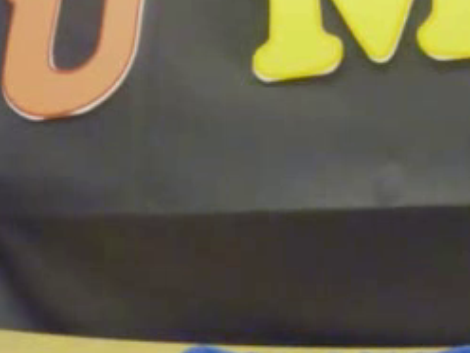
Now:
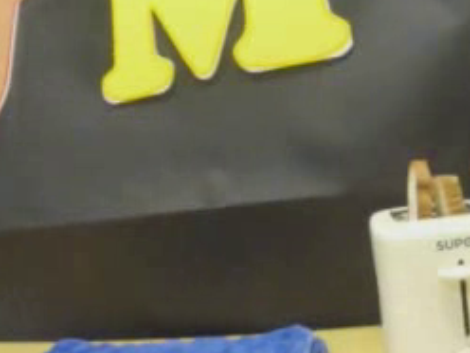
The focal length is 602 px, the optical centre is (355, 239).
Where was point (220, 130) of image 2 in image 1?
[396, 120]
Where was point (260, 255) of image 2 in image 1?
[435, 262]
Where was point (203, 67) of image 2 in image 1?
[379, 49]
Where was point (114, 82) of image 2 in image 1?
[268, 58]
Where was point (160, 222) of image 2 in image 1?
[319, 219]
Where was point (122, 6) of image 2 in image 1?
out of view
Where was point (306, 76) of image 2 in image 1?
out of view
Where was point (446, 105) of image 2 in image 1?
out of view
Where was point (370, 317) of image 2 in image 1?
out of view
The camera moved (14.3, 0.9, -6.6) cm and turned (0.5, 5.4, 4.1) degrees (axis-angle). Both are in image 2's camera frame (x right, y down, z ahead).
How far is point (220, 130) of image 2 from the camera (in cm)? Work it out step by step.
Same point in image 1: (396, 120)
Lens distortion: too large to triangulate
Estimated depth ≈ 72.1 cm
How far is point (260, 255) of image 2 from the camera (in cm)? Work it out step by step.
Same point in image 1: (435, 262)
Lens distortion: small
Corrected for the turn = (435, 262) rotated by (-0.5, -5.4, -4.1) degrees = (379, 263)
Parallax in x = 379 − 260 = 119 px
Pixels from centre = 379 − 355 = 24 px
Depth = (focal length × move right − pixels from centre × move ahead) / parallax = (602 × 14.3 − 24 × (-6.6)) / 119 = (8608.6 − (-158.4)) / 119 = 8767 / 119 = 73.7 cm
